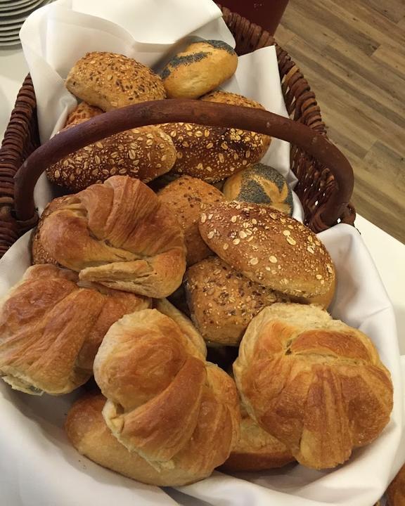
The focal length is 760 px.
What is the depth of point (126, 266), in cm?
56.0
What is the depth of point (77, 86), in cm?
69.6
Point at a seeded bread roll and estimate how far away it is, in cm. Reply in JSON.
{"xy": [269, 248], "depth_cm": 59.9}
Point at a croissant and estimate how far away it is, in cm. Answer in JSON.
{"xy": [166, 393], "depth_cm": 51.4}
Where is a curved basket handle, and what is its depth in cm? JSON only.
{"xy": [186, 116], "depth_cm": 55.4}
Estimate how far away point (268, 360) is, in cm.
55.9
